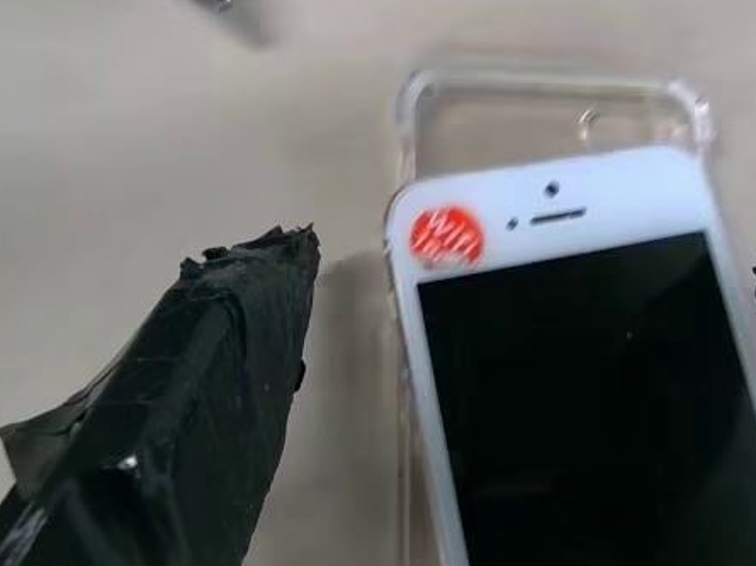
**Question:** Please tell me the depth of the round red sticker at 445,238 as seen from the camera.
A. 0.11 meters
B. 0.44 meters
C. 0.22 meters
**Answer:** A.

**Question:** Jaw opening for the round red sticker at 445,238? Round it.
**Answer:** 0.01 meters

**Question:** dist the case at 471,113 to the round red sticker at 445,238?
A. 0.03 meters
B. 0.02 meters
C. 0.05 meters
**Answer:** A.

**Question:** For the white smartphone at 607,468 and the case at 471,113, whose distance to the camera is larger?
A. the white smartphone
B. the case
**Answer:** B.

